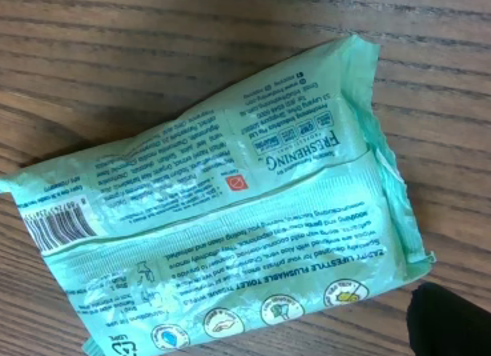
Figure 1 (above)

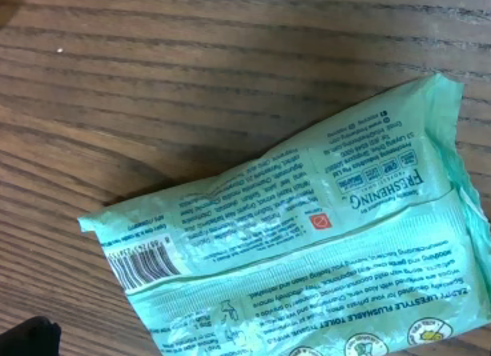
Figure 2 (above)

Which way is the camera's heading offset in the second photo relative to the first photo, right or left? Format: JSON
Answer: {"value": "left"}
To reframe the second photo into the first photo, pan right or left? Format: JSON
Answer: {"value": "right"}
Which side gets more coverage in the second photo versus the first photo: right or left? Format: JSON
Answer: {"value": "left"}
